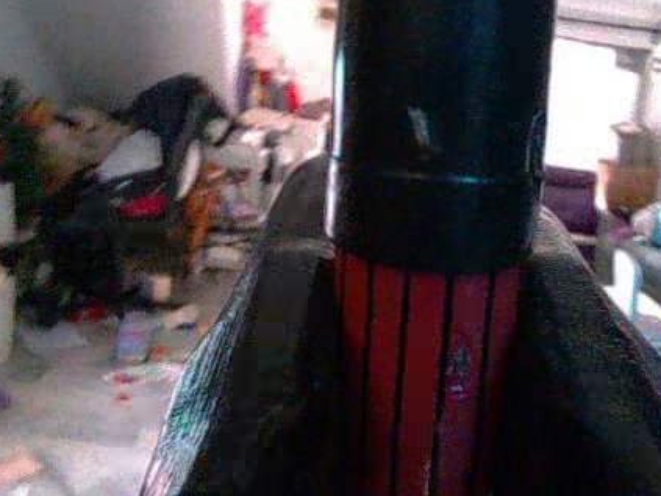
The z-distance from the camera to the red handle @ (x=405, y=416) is 0.066m.
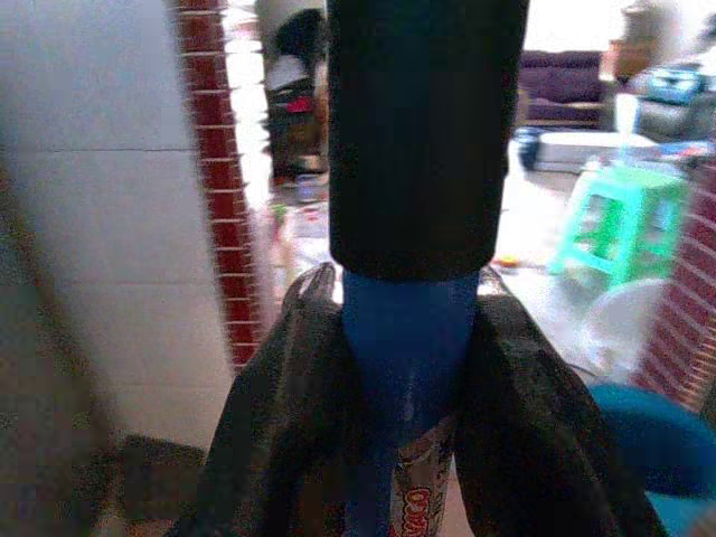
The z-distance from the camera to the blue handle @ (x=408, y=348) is 0.065m.
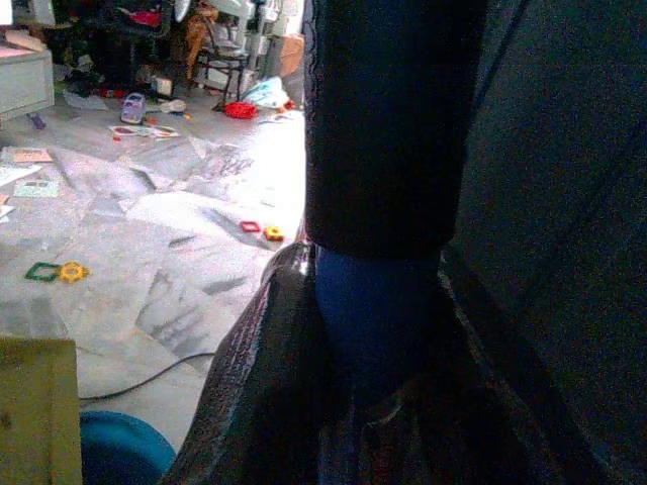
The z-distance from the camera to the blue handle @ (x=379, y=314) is 0.064m.
